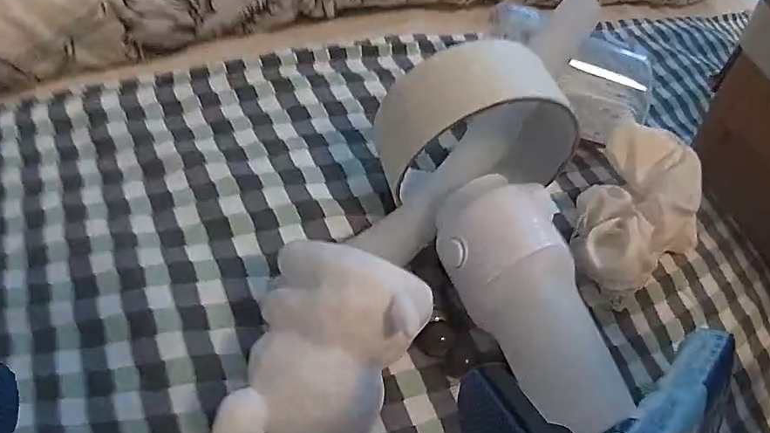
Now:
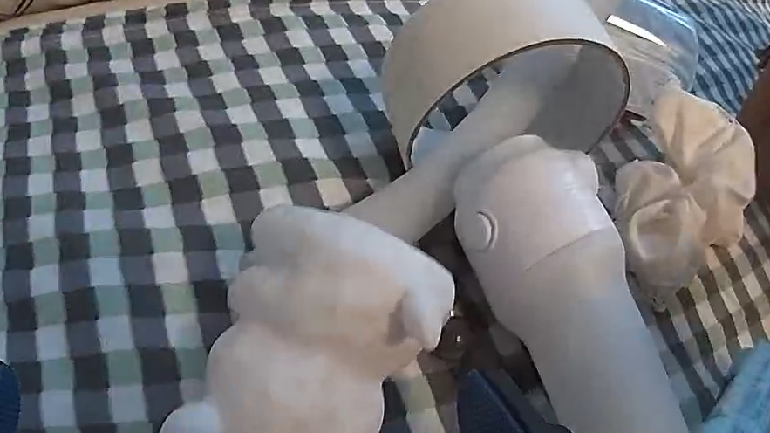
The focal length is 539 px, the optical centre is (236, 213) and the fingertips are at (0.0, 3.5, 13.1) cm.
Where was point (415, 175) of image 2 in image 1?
[404, 210]
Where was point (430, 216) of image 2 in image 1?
[417, 243]
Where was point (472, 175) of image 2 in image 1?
[449, 208]
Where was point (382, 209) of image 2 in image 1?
[378, 239]
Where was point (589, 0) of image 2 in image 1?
[545, 60]
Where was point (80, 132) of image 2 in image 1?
[126, 182]
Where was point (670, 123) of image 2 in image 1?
[622, 152]
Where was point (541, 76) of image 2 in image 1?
[505, 126]
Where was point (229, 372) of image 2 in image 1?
[268, 367]
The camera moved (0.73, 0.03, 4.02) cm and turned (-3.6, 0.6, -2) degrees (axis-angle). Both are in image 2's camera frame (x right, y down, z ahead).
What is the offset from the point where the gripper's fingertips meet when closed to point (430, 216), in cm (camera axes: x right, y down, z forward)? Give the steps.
In image 1: (417, 243)
Lens distortion: small
Corrected for the turn = (417, 243) rotated by (3.6, -0.6, 2) degrees = (410, 215)
Disparity in x = 410 - 430 = -20 px
Pixels from centre = 410 - 236 = 174 px
Depth = (focal length × move right - pixels from centre × move ahead) / disparity = (539 × 0.73 - 174 × 4.02) / (-20) = (393.47 - 699.48) / (-20) = -306.01 / (-20) = 15.3 cm
Right of the camera ≈ 5.8 cm
Down from the camera ≈ 0.1 cm
From the fingertips = (right, down, depth) - fingertips = (5.8, 0.1, 15.3) - (0.0, 3.5, 13.1) = (5.8, -3.4, 2.2) cm
Between the fingers? no
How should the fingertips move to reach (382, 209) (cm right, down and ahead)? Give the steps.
In image 1: (378, 239)
Lens distortion: too large to triangulate
Estimated depth ≈ 15.1 cm
Right of the camera = (x - centre x) × depth / focal length = (382 - 236) × 15.1 / 539 = 4.1 cm
Down from the camera = (y - centre y) × depth / focal length = (209 - 213) × 15.1 / 539 = -0.1 cm
From the fingertips = (right, down, depth) - fingertips = (4.1, -0.1, 15.1) - (0.0, 3.5, 13.1) = (4.1, -3.6, 2.0) cm
Between the fingers? no
